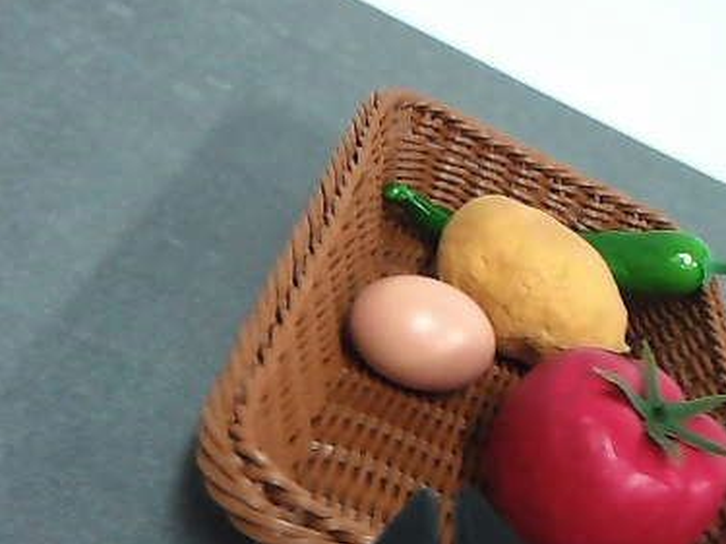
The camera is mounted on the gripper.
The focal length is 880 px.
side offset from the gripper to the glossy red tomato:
right: 49 millimeters
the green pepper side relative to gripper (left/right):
right
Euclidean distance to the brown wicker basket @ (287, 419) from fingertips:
169 millimeters
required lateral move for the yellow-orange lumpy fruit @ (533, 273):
right
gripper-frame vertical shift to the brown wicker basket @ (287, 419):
down: 64 millimeters
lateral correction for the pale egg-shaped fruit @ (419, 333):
left
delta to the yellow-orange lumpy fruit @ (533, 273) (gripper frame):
right: 35 millimeters, down: 44 millimeters, forward: 237 millimeters
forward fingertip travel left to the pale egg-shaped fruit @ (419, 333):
198 millimeters
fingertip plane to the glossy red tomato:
134 millimeters
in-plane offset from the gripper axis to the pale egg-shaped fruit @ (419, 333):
left: 11 millimeters, down: 55 millimeters
